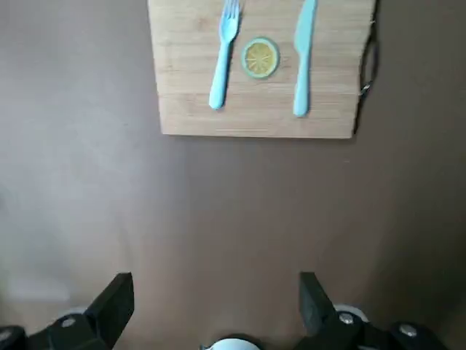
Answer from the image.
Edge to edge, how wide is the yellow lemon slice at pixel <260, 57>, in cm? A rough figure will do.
6 centimeters.
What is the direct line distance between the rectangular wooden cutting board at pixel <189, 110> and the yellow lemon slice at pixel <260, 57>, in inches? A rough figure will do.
6 inches.
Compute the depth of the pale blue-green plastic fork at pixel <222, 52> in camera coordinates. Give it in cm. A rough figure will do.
44 centimeters.
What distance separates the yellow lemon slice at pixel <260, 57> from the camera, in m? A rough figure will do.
0.44 meters.
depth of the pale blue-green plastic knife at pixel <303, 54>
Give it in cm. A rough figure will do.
44 centimeters.
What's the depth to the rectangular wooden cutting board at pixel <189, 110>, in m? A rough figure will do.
0.49 meters.
